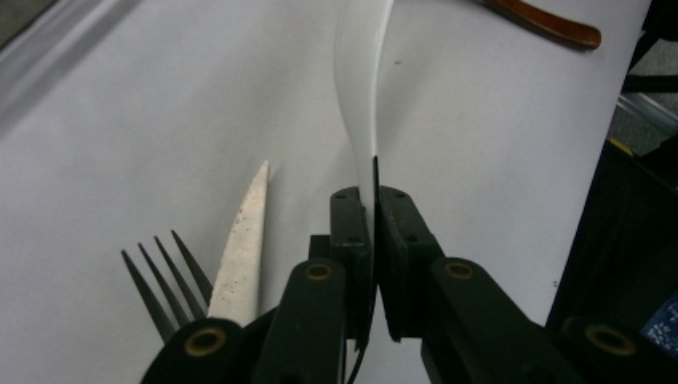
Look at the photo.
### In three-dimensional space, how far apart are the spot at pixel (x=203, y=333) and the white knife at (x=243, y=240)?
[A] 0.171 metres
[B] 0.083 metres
B

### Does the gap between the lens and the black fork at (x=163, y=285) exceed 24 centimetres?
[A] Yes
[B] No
B

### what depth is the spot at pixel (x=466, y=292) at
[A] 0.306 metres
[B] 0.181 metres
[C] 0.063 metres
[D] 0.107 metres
C

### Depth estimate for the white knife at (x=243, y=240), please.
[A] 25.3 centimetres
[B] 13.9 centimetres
B

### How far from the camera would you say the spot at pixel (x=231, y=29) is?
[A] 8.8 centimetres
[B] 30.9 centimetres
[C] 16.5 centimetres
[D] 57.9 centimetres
C

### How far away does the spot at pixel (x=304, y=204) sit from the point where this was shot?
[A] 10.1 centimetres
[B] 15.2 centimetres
B

